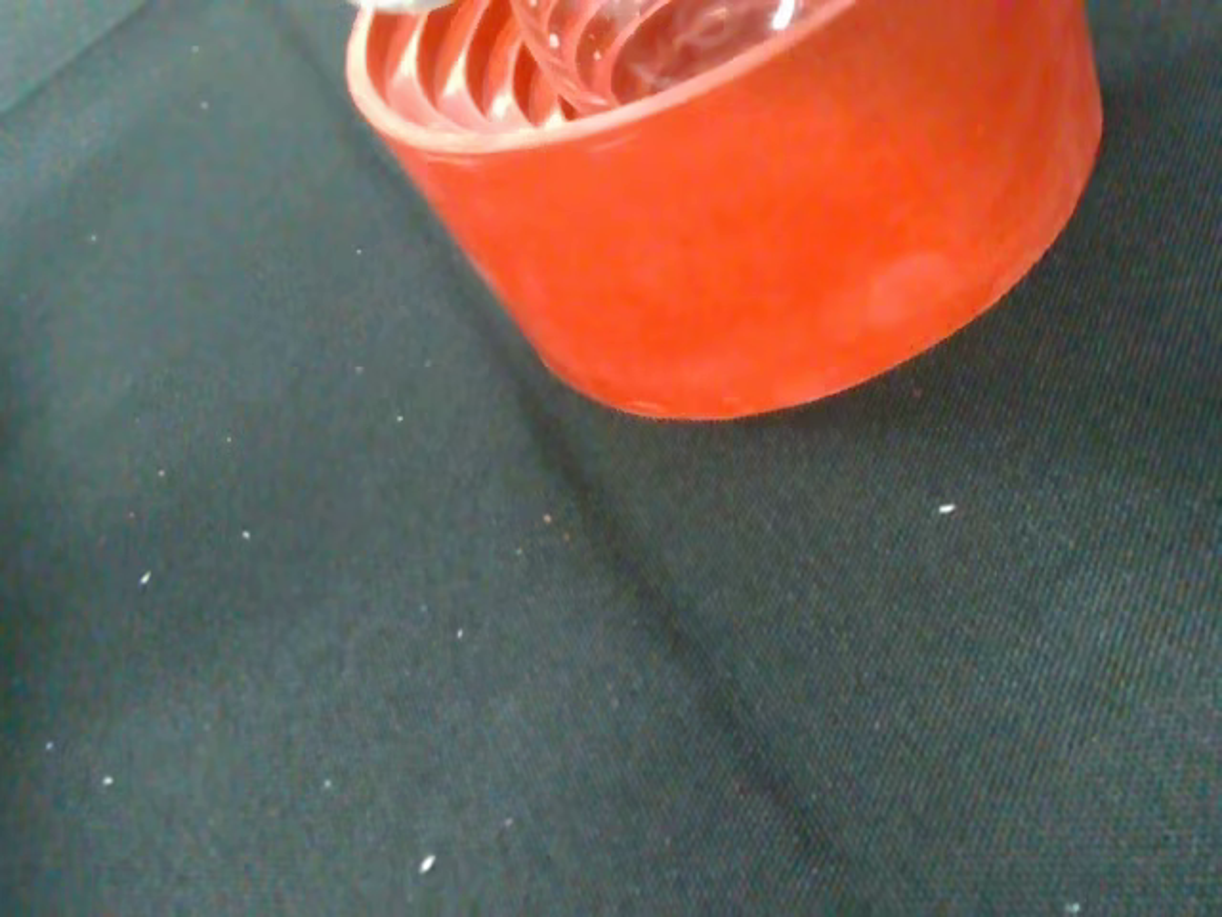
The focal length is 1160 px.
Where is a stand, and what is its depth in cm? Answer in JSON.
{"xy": [766, 211], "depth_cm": 13.1}
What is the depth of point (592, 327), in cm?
15.2
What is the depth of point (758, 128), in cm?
12.4
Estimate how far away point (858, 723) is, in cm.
12.5
